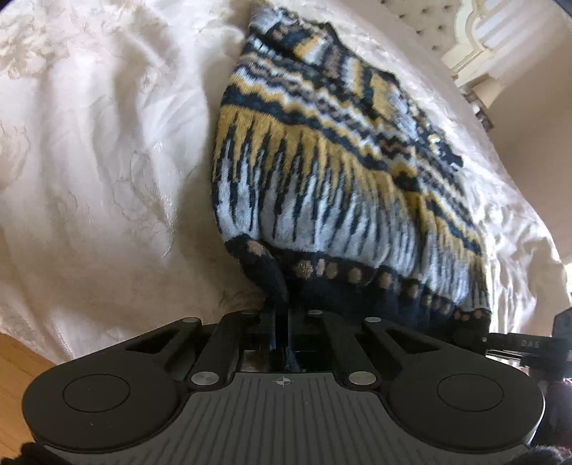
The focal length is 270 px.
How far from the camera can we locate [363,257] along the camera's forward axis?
172 mm

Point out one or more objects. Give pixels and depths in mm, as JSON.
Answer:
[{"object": "cream bedspread", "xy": [100, 172], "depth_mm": 111}, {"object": "knitted sweater", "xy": [340, 172], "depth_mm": 169}]

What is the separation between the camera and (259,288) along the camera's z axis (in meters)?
0.14

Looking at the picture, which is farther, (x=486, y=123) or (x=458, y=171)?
(x=486, y=123)

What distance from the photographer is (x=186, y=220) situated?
0.13m

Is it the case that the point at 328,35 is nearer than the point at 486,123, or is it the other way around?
the point at 328,35

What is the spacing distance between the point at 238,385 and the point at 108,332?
3.12 inches

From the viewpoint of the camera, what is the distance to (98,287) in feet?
0.33

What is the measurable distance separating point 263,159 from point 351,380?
126 mm

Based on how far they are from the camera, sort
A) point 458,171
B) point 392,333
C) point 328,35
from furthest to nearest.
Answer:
point 458,171, point 328,35, point 392,333

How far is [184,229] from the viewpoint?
0.13 metres

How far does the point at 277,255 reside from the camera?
0.487 ft

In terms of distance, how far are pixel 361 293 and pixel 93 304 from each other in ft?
0.52

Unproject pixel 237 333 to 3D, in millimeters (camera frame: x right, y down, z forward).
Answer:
(-15, 31, 82)

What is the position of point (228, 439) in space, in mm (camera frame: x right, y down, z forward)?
(-12, 42, 43)

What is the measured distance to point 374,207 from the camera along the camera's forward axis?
17.9 centimetres

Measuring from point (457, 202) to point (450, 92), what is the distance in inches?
45.93

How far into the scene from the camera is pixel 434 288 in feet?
0.69
